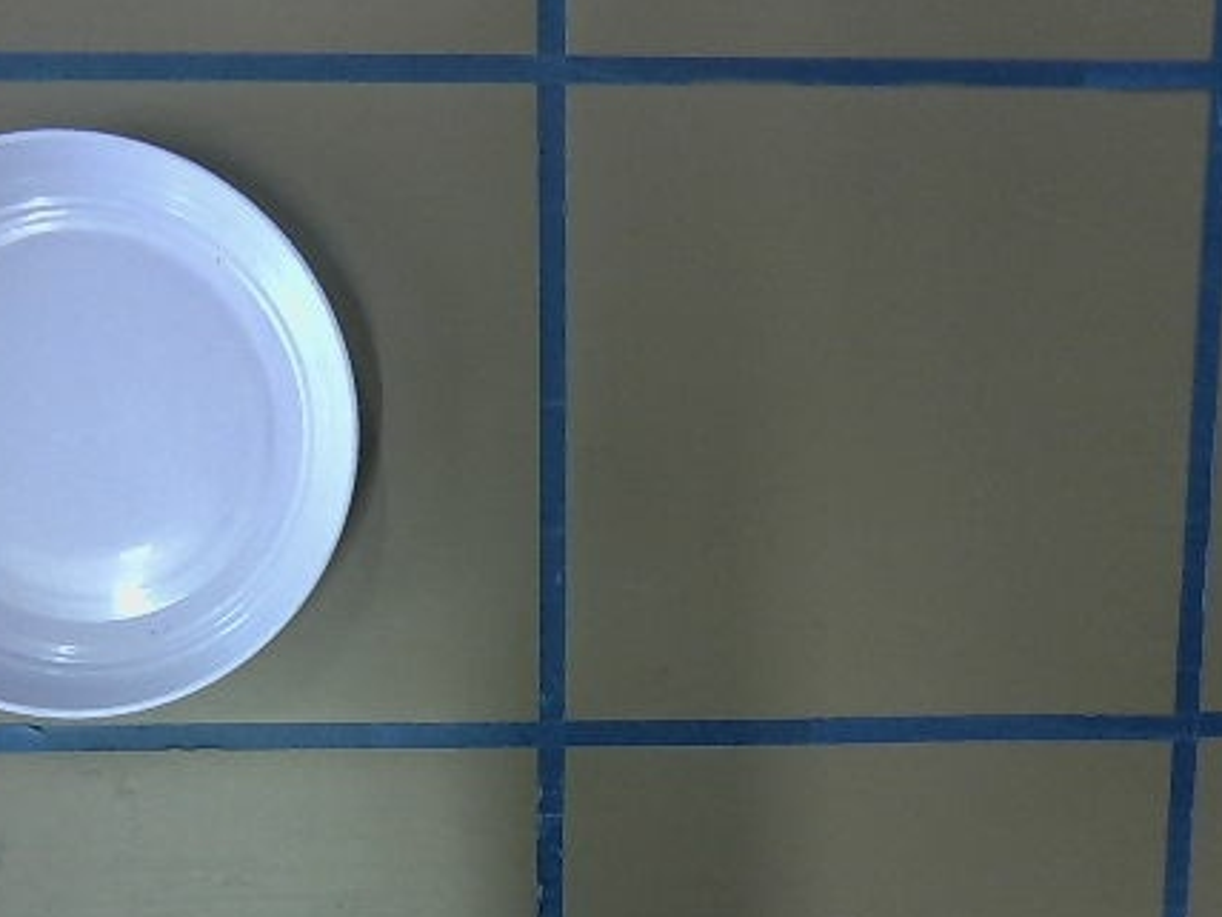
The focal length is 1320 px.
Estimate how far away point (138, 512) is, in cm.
47.7
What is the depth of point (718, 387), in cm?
48.0
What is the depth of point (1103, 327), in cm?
48.2
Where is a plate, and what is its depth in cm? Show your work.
Location: (67, 427)
Edges: (64, 132), (64, 715)
Size in pixels = 715 − 132 = 583 px
Actual size ≈ 19.8 cm
Depth = focal length × actual size ÷ size in pixels = 1320 × 19.8 ÷ 583 = 44.8 cm
